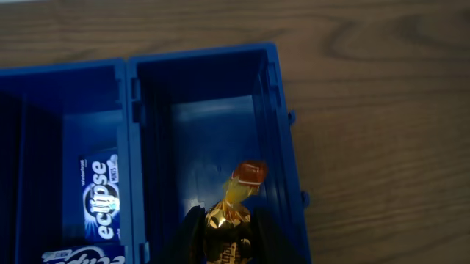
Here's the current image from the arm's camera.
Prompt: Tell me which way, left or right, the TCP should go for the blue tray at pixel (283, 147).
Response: Hmm, right.

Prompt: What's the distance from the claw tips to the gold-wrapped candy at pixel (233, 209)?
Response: Distance is 0.9 centimeters.

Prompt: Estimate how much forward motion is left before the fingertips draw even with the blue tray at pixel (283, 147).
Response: 5.2 centimeters along the approach axis.

